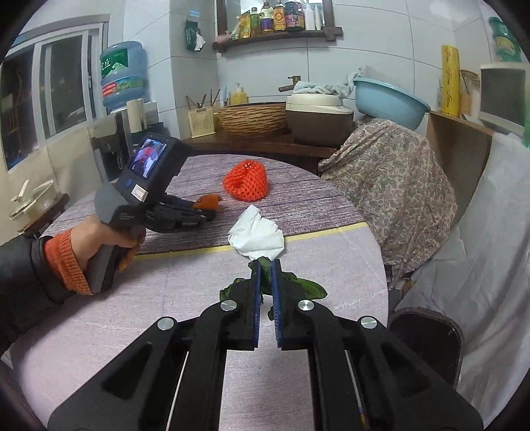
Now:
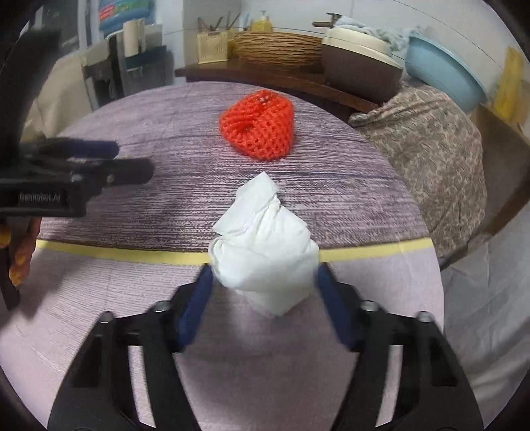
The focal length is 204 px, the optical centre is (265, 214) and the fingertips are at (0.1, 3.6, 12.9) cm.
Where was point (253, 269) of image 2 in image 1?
[251, 242]
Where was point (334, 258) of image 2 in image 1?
[294, 239]
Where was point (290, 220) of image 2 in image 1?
[266, 221]
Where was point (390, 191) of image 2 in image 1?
[333, 203]
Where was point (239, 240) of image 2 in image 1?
[242, 232]
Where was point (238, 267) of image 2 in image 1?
[244, 243]
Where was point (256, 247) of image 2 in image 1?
[251, 234]
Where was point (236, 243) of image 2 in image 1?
[241, 234]
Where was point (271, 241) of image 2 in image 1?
[258, 230]
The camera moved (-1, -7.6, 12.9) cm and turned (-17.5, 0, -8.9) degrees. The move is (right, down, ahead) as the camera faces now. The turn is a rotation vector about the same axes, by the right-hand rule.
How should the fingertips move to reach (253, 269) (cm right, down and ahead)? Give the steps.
Same point in image 1: (251, 242)
Lens distortion: small
Without the rotation = (251, 242) rotated by (17.5, 0, 8.9) degrees = (252, 177)
Parallax in y = 177 - 269 = -92 px
Pixels from centre = 177 - 214 = -37 px
Depth = (focal length * move down - pixels from centre * move ahead) / parallax = (204 * (-7.6) - (-37) * 12.9) / (-92) = (-1550.4 - (-477.3)) / (-92) = -1073.1 / (-92) = 11.7 cm
Right of the camera = (x - centre x) * depth / focal length = (253 - 265) * 11.7 / 204 = -0.7 cm
Down from the camera = (y - centre y) * depth / focal length = (269 - 214) * 11.7 / 204 = 3.2 cm
Offset = (right, down, depth) - fingertips = (-0.7, 3.2, 11.7) - (0.1, 3.6, 12.9) = (-0.8, -0.4, -1.2) cm
If I closed now, would that point be between the fingertips? yes
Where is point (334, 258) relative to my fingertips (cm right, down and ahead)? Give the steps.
Same point in image 1: (294, 239)
Lens distortion: small
Without the rotation = (294, 239) rotated by (17.5, 0, 8.9) degrees = (295, 181)
Parallax in y = 181 - 258 = -77 px
Pixels from centre = 181 - 214 = -33 px
Depth = (focal length * move down - pixels from centre * move ahead) / parallax = (204 * (-7.6) - (-33) * 12.9) / (-77) = (-1550.4 - (-425.7)) / (-77) = -1124.7 / (-77) = 14.6 cm
Right of the camera: about 5.1 cm
Down from the camera: about 3.3 cm
Offset = (right, down, depth) - fingertips = (5.1, 3.3, 14.6) - (0.1, 3.6, 12.9) = (5.0, -0.3, 1.7) cm
If I closed now, would that point be between the fingertips? no
